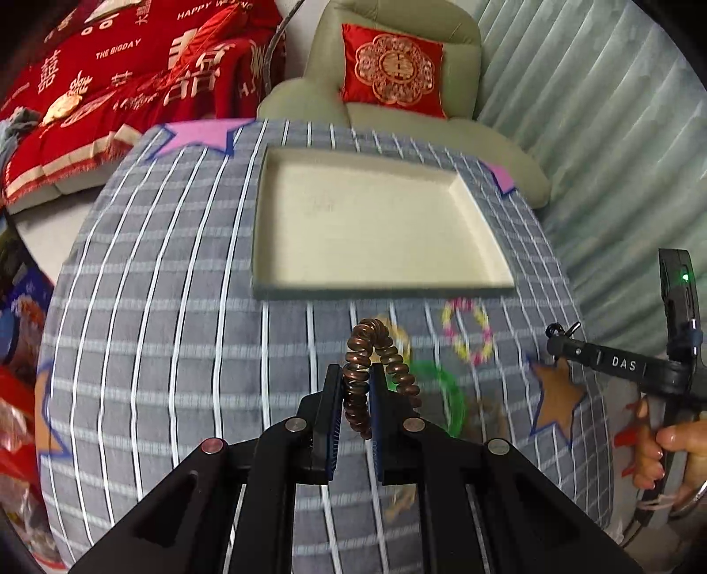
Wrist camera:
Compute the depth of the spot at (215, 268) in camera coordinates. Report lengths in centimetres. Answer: 23.3 centimetres.
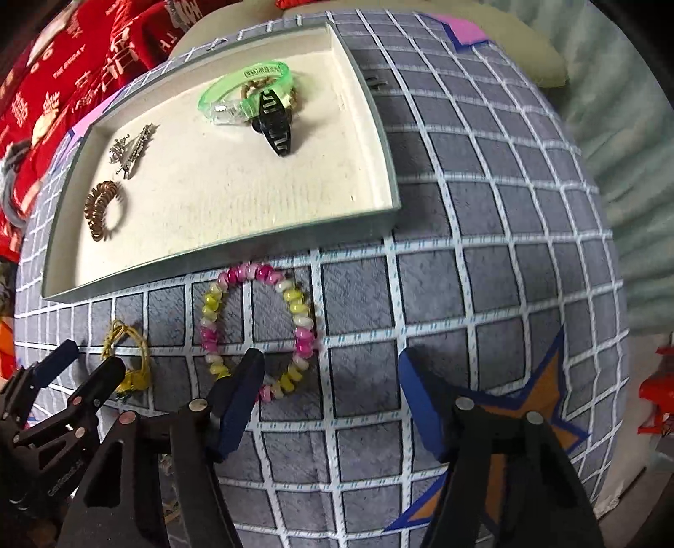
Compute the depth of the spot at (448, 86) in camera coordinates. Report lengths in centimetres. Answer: 15.4 centimetres.
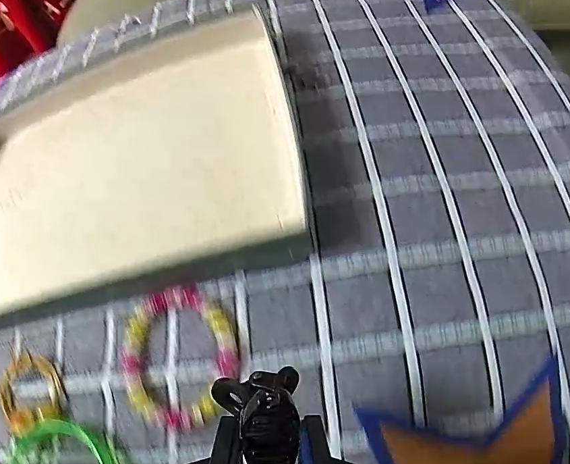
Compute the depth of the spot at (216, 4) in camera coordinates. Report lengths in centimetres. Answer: 36.6 centimetres.
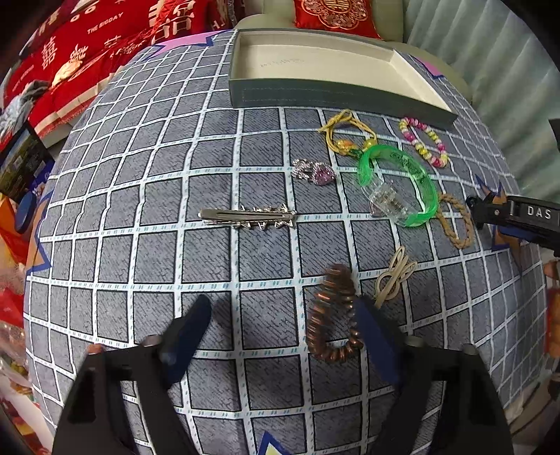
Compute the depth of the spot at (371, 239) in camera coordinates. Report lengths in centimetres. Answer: 14.5 centimetres.
